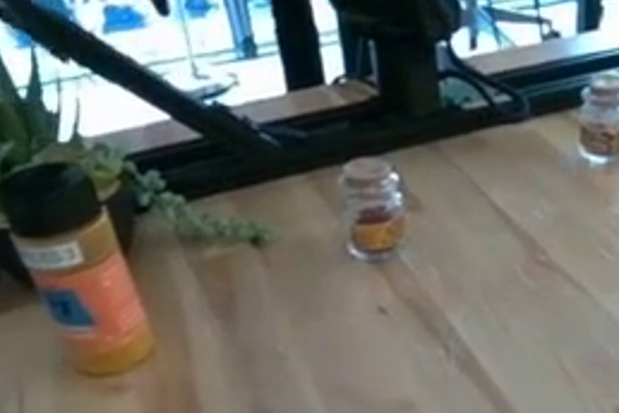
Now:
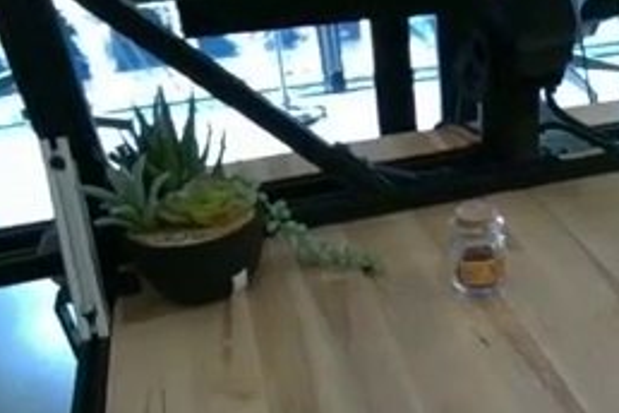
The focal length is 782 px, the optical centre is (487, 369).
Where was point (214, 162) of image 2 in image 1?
[70, 129]
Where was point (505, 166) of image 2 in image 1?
[404, 120]
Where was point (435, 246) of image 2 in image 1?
[330, 210]
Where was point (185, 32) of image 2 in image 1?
out of view
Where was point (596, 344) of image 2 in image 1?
[505, 306]
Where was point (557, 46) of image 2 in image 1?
out of view
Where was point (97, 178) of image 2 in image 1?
out of view
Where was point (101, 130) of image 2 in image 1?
out of view
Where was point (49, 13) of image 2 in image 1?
out of view
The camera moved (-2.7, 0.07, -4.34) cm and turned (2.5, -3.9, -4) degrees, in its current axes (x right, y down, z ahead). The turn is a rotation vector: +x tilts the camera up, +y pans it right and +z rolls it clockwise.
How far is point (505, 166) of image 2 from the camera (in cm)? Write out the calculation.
In image 1: (404, 120)
Lens distortion: small
Without the rotation = (404, 120) rotated by (-2.5, 3.9, 4) degrees = (474, 155)
Shift in x = 474 - 505 = -31 px
Pixels from centre = 474 - 487 = -13 px
Depth = (focal length * move right - pixels from centre * move ahead) / shift = (782 * (-2.7) - (-13) * (-4.34)) / (-31) = (-2111.4 - 56.42) / (-31) = -2167.82 / (-31) = 69.9 cm
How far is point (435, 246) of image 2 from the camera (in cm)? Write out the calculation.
In image 1: (330, 210)
Lens distortion: small
Without the rotation = (330, 210) rotated by (-2.5, 3.9, 4) degrees = (396, 238)
Shift in x = 396 - 435 = -39 px
Pixels from centre = 396 - 487 = -91 px
Depth = (focal length * move right - pixels from centre * move ahead) / shift = (782 * (-2.7) - (-91) * (-4.34)) / (-39) = (-2111.4 - 394.94) / (-39) = -2506.34 / (-39) = 64.3 cm
